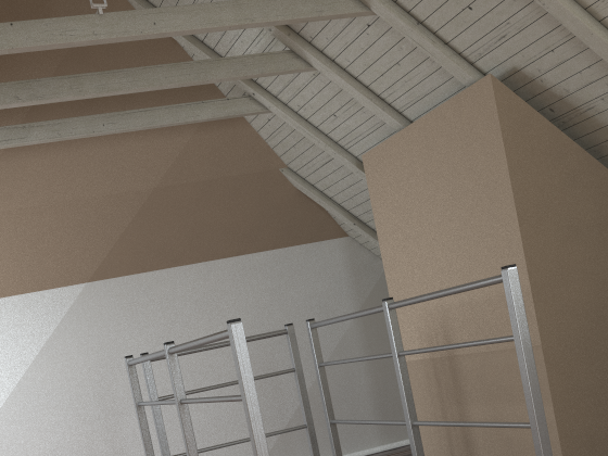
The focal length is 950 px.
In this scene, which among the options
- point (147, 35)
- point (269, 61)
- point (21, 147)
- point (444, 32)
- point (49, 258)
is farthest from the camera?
point (49, 258)

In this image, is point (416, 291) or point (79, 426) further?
point (79, 426)

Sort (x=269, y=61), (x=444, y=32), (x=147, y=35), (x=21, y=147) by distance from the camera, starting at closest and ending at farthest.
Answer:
(x=147, y=35) → (x=444, y=32) → (x=269, y=61) → (x=21, y=147)

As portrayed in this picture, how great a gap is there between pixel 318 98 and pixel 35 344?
6.48 ft

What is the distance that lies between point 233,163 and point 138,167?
53 cm

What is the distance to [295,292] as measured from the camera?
562cm

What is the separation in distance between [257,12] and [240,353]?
5.34ft

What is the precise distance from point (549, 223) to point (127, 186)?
2.33 metres

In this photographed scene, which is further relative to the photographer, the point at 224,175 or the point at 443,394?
the point at 224,175

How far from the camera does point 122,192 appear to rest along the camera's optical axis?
5072 mm

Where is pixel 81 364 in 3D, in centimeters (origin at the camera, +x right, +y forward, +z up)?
(-121, 512, -73)

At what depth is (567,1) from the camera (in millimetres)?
3224

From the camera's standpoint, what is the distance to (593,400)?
3.58 meters

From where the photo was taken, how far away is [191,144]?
5.12 metres

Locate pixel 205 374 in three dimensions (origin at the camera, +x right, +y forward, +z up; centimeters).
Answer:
(-55, 535, -82)

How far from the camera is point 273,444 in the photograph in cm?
540

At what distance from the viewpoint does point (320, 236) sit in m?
5.72

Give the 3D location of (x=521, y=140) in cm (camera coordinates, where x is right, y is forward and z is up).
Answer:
(79, 365, 30)

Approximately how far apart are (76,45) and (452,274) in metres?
1.75

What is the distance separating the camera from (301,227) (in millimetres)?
5637

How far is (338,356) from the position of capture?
18.5ft

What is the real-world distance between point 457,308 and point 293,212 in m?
1.72

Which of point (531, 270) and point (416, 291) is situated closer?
point (531, 270)
